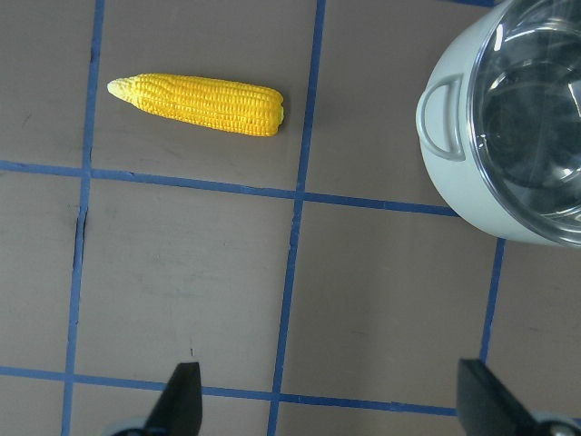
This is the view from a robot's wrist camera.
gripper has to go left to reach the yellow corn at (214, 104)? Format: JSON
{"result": true}

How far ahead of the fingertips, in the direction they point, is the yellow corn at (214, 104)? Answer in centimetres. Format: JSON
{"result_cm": 28}

